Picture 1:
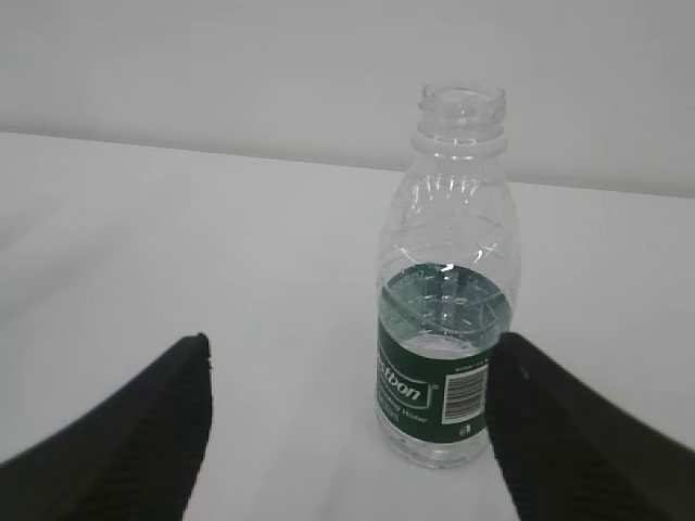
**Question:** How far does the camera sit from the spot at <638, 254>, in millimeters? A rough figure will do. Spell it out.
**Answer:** three hundred eighty-two millimetres

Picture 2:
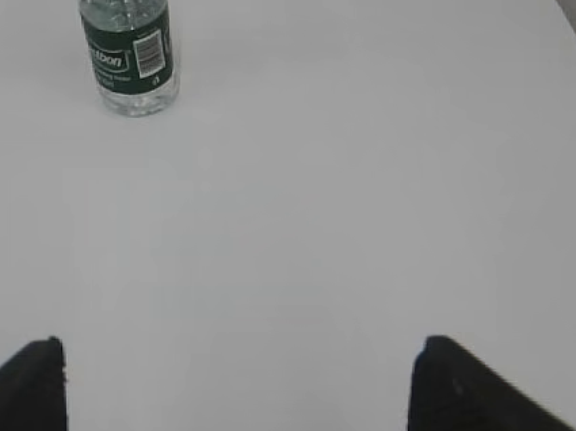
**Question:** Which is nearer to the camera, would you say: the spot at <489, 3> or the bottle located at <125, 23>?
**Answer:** the bottle located at <125, 23>

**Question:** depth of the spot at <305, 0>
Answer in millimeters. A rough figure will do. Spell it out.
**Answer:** five hundred sixty-one millimetres

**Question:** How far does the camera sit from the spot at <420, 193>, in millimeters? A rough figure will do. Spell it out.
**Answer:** four hundred thirty-nine millimetres

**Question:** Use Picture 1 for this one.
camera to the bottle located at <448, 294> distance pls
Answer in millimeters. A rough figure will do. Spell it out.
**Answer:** two hundred two millimetres

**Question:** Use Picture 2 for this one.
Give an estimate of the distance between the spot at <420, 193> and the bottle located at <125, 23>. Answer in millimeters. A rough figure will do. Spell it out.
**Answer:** two hundred seventeen millimetres

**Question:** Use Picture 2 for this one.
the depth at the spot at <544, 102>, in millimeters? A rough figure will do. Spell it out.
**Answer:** four hundred ninety-four millimetres

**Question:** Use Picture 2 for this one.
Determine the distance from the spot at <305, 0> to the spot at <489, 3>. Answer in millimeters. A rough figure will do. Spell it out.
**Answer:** one hundred fifty millimetres

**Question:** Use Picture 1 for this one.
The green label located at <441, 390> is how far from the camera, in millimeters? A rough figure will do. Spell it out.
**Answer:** two hundred twenty millimetres

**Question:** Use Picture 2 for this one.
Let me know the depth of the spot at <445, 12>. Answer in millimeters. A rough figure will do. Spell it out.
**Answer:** five hundred fifty-four millimetres

